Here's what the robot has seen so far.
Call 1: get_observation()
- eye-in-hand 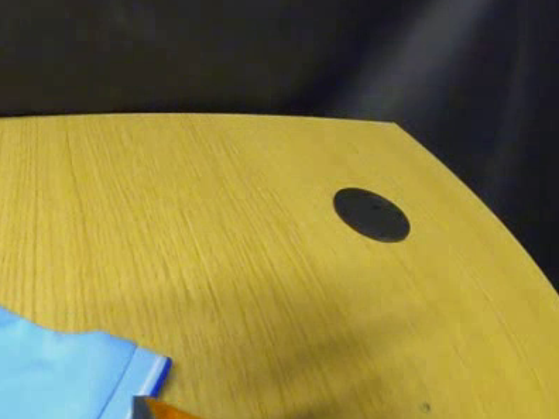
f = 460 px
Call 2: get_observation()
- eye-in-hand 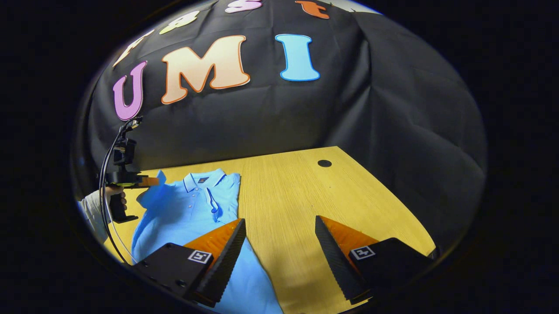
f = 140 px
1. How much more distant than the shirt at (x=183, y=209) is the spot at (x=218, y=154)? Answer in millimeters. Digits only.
245
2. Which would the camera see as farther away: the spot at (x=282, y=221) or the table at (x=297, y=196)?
table at (x=297, y=196)
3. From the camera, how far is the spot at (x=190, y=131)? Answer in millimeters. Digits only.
474
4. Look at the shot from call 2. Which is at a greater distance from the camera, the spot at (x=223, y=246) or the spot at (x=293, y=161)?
spot at (x=293, y=161)
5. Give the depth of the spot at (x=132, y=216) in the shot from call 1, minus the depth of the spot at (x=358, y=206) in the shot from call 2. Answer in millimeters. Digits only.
-91
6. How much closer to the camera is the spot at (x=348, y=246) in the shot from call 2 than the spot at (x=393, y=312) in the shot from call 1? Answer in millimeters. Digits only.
148
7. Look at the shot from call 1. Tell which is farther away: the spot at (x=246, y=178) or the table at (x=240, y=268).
spot at (x=246, y=178)
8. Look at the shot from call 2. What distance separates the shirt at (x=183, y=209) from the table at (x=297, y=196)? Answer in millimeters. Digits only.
342
